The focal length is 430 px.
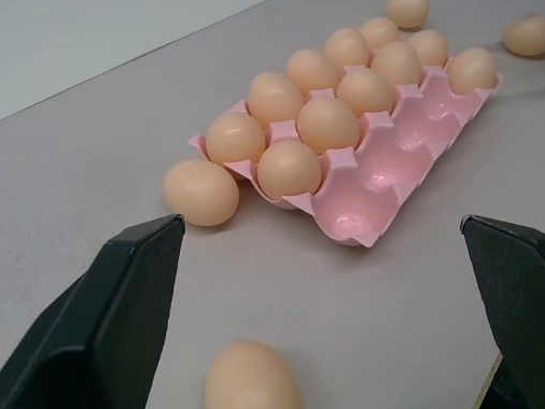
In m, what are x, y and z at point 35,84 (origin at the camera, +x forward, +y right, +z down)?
(0.370, -0.205, -0.104)

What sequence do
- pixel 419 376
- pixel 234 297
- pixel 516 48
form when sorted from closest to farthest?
pixel 419 376 → pixel 234 297 → pixel 516 48

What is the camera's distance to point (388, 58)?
0.315 meters

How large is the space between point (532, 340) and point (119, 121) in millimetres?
322

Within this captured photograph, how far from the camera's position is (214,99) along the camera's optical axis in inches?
14.11

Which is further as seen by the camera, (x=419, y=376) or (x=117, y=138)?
(x=117, y=138)

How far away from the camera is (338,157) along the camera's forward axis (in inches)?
10.02

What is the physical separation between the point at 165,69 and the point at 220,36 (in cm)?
8.3

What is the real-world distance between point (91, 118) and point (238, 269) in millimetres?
188

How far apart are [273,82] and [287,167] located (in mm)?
81

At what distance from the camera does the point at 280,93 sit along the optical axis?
286mm

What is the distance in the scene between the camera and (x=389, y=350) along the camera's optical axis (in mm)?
206

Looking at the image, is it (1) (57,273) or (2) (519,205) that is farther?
(2) (519,205)

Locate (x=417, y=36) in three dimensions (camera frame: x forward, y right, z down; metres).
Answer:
(0.348, 0.120, -0.140)

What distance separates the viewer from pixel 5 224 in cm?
25.9

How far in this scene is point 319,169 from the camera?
0.249 m

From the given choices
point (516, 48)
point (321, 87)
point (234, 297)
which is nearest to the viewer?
point (234, 297)

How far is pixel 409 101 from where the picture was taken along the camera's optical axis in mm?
299

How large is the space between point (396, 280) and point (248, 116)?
0.134 m

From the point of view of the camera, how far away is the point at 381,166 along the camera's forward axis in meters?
0.281

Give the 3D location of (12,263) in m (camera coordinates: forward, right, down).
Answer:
(0.239, -0.145, 0.033)

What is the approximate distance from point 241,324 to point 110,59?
30.4cm

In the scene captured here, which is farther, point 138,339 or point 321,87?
point 321,87
